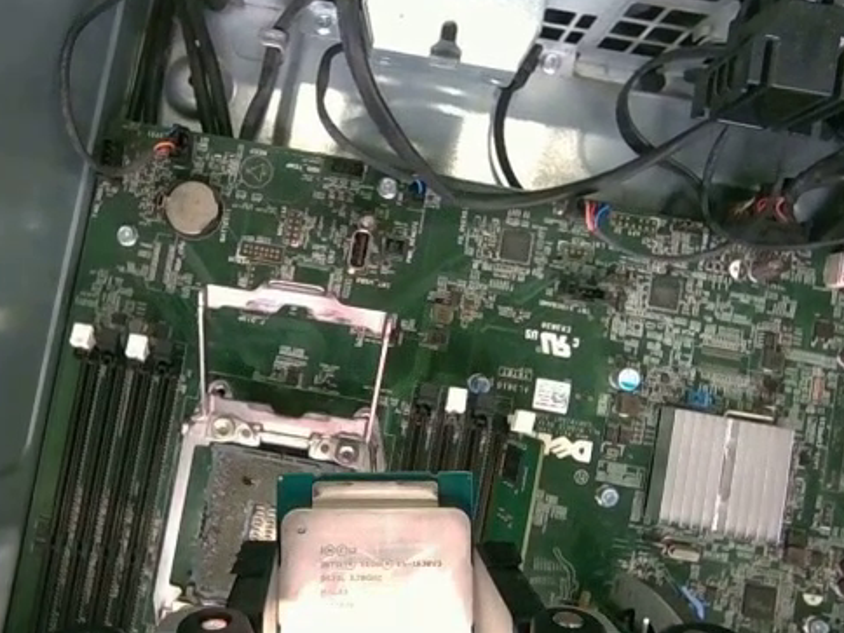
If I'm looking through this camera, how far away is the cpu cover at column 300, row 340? approximately 261 millimetres
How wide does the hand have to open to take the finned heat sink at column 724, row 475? approximately 47 millimetres
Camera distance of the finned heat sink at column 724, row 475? approximately 245 millimetres
